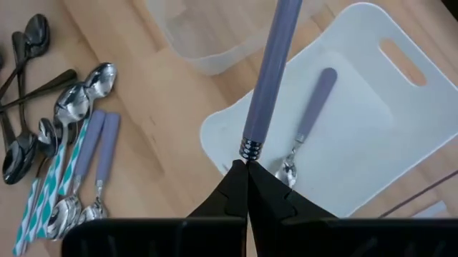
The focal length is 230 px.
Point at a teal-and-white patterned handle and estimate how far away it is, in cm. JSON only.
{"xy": [54, 181], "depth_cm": 29.1}
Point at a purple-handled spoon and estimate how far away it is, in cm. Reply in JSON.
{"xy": [94, 213], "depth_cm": 28.1}
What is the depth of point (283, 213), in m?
0.062
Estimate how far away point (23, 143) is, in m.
0.294
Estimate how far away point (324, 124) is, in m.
0.268
